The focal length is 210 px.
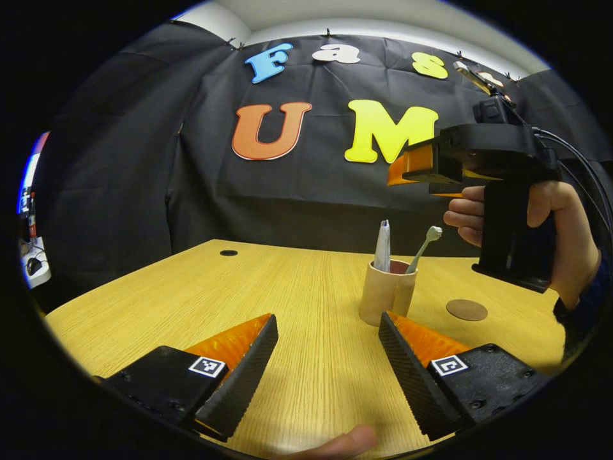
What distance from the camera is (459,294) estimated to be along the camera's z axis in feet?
1.093

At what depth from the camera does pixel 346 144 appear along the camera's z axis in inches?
24.86

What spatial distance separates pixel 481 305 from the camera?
270mm

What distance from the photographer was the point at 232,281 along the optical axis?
0.390m

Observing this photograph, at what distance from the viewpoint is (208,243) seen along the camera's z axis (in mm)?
657

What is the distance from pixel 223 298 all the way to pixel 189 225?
0.512 meters

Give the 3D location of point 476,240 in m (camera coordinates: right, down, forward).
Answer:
(0.171, 0.011, 0.155)

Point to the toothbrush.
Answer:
(434, 232)

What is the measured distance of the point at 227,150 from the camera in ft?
2.178

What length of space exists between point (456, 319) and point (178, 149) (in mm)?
1012

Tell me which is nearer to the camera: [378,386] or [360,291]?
[378,386]

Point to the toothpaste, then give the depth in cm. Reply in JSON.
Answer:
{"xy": [382, 246], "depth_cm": 26.2}

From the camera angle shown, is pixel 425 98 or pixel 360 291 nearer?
pixel 360 291

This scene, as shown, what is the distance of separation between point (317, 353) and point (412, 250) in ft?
1.923

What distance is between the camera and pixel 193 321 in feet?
0.767

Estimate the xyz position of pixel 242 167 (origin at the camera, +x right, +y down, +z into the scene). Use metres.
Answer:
(-0.227, -0.247, 0.666)

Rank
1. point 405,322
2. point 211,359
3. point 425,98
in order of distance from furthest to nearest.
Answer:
1. point 425,98
2. point 405,322
3. point 211,359

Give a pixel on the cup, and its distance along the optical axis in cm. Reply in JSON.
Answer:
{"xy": [385, 292], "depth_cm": 24.8}

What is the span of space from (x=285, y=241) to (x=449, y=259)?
1.964ft

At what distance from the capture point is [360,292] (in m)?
0.376

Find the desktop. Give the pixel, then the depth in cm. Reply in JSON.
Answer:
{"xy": [179, 306], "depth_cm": 26.3}

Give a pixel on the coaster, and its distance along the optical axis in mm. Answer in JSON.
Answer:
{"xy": [467, 310], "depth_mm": 264}
